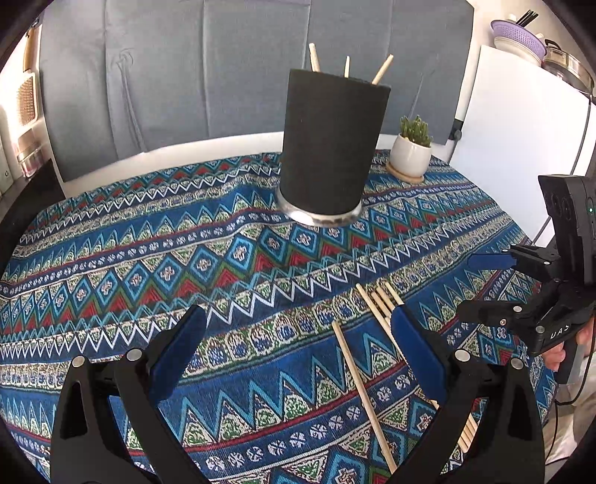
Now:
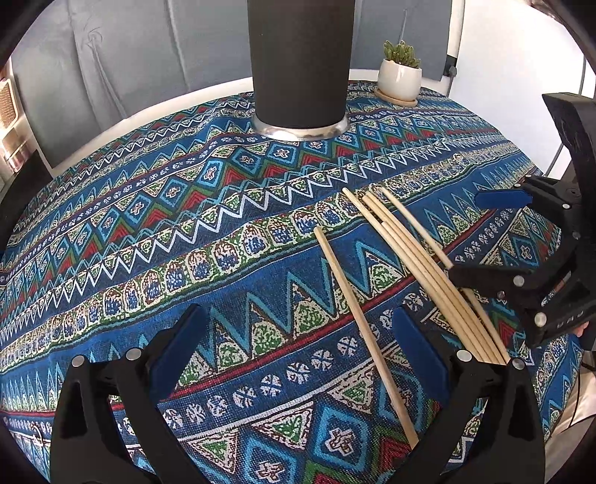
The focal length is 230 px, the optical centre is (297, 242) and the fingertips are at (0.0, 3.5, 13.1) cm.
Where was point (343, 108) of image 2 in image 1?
[360, 195]
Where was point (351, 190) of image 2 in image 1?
[362, 285]
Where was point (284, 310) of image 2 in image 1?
[309, 386]
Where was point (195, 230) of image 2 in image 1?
[229, 311]
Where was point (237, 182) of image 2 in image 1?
[267, 270]
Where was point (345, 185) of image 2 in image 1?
[358, 280]
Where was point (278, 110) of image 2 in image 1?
[303, 195]
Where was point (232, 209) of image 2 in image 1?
[264, 297]
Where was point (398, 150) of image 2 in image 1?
[403, 239]
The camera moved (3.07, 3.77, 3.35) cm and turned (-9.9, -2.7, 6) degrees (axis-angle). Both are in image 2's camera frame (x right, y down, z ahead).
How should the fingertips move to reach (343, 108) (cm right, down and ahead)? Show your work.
Match in image 1: (360, 195)
Lens distortion: too large to triangulate
Estimated depth: about 22.1 cm
Right of the camera: about 5.1 cm
Down from the camera: about -14.9 cm
From the fingertips = (right, down, depth) - fingertips = (5.1, -14.9, 22.1) - (0.0, 3.5, 13.1) = (5.1, -18.4, 9.0) cm
Would the fingertips close on that exact spot? no
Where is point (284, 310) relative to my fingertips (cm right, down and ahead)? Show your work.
Match in image 1: (309, 386)
Lens distortion: too large to triangulate
Estimated depth: about 11.8 cm
Right of the camera = (x - centre x) * depth / focal length = (284 - 297) * 11.8 / 230 = -0.7 cm
Down from the camera = (y - centre y) * depth / focal length = (310 - 242) * 11.8 / 230 = 3.5 cm
From the fingertips = (right, down, depth) - fingertips = (-0.7, 3.5, 11.8) - (0.0, 3.5, 13.1) = (-0.7, 0.0, -1.3) cm
Would the fingertips close on that exact spot? yes
